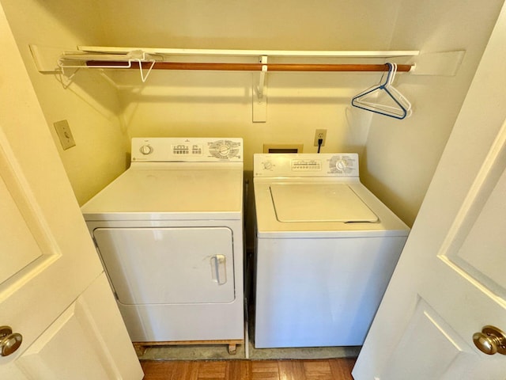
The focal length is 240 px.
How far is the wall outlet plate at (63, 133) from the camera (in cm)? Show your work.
Edges: (59, 120), (69, 148)
Physical size ≈ 14.5 cm
Apparent size = sqrt((69 - 59)^2 + (148 - 120)^2) = 30 px
Distance from the camera = focal length * physical size / apparent size = 240 * 14.5 / 30 = 116.0 cm
